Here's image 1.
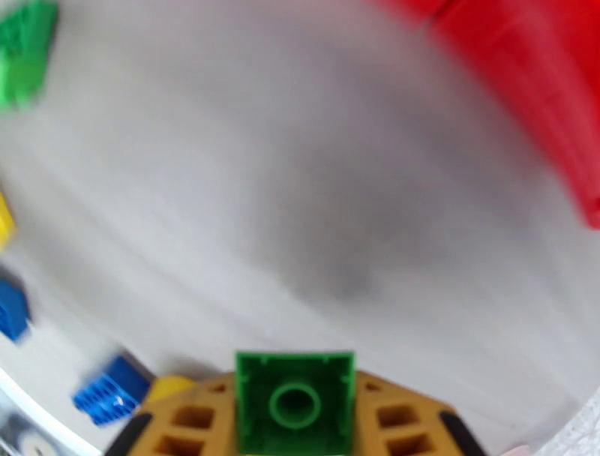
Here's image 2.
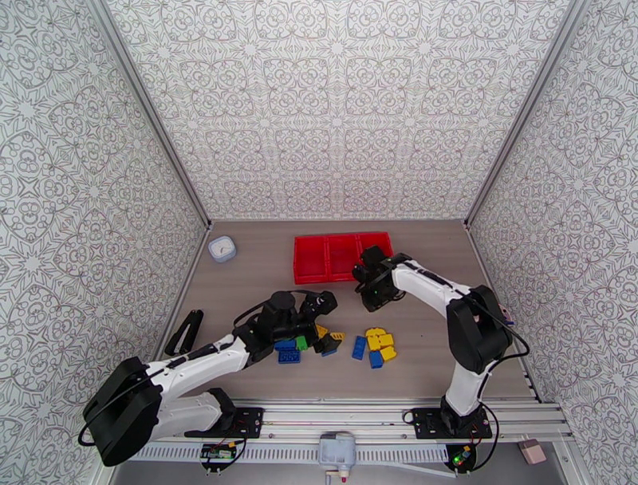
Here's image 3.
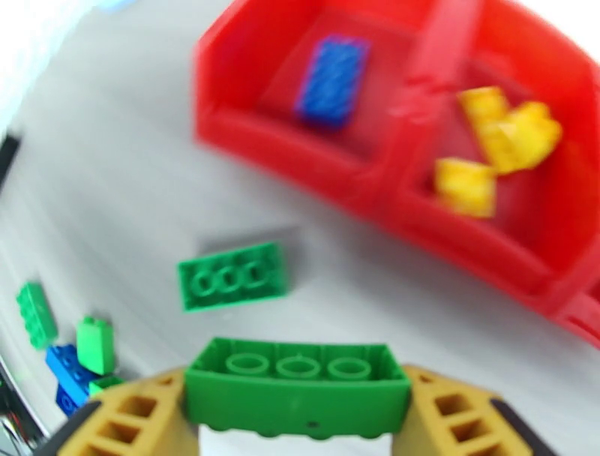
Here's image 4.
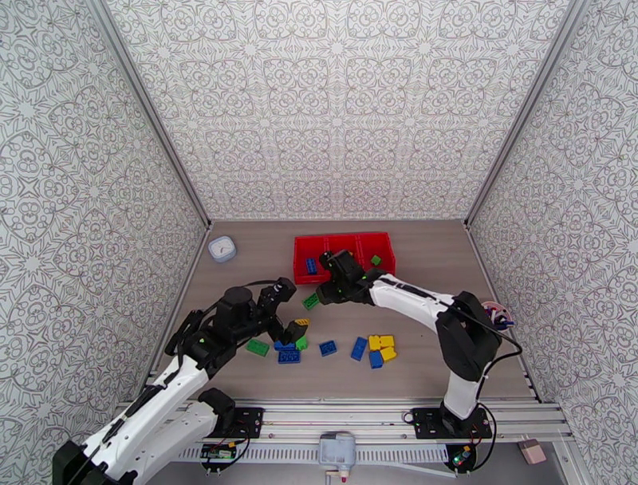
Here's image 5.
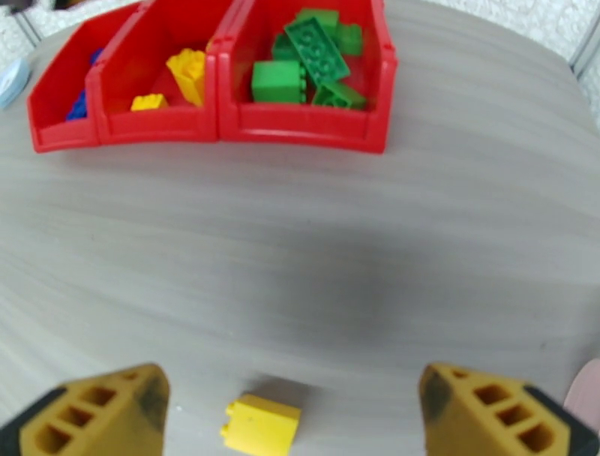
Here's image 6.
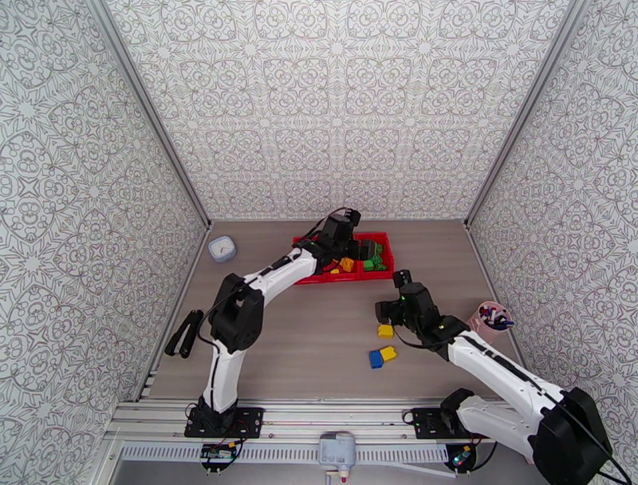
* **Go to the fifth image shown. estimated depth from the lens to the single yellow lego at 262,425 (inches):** 6.0
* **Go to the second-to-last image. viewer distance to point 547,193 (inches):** 8.7
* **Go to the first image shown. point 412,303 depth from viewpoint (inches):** 5.2
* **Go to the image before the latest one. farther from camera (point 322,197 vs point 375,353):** point 322,197
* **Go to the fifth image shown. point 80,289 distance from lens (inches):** 8.6
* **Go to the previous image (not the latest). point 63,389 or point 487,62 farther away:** point 487,62
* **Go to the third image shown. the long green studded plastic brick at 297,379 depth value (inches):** 3.1
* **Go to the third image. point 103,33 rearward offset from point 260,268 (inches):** 4.1
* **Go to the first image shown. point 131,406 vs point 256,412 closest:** point 256,412
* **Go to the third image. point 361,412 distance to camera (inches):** 2.9
